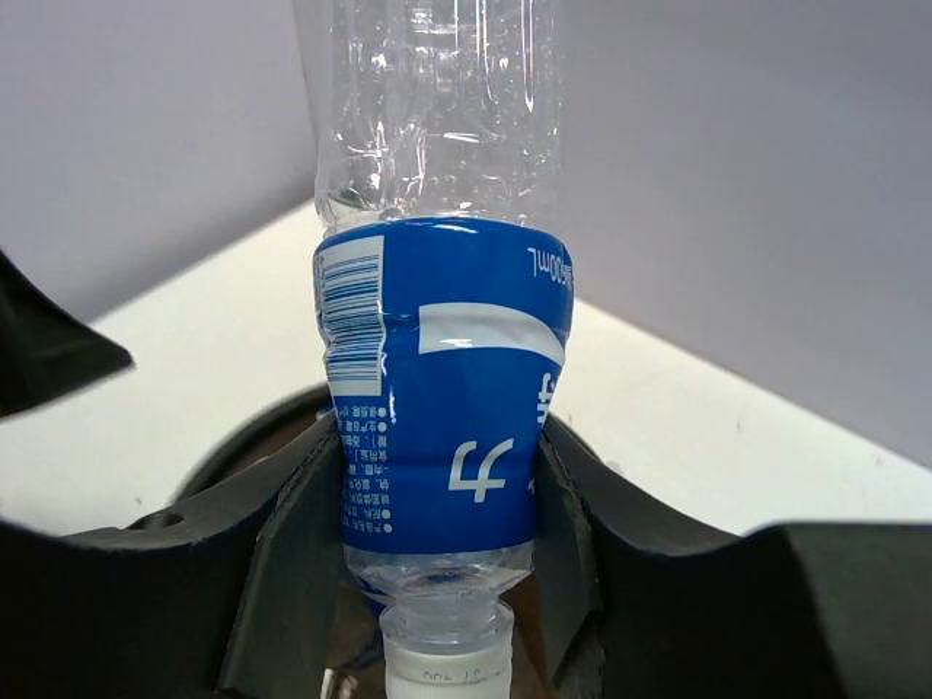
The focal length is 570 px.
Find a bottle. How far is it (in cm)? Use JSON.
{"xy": [444, 283], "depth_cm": 11.2}
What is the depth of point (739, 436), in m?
0.57
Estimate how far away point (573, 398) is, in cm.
60.0
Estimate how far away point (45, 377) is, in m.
0.28
